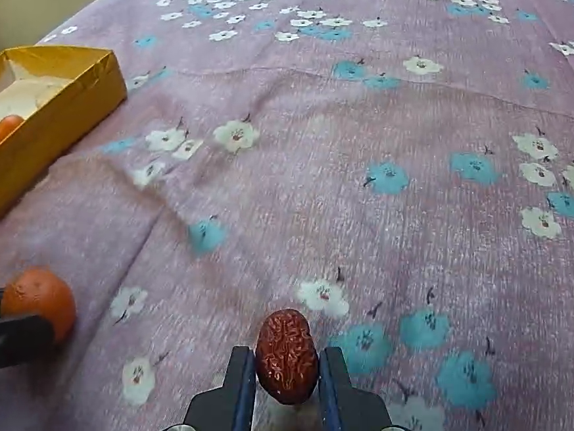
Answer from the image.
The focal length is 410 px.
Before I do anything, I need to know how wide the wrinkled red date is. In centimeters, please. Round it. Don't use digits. Two centimetres.
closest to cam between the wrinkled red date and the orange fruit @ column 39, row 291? The wrinkled red date.
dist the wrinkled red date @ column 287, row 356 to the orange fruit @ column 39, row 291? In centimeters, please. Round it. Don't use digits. Eleven centimetres.
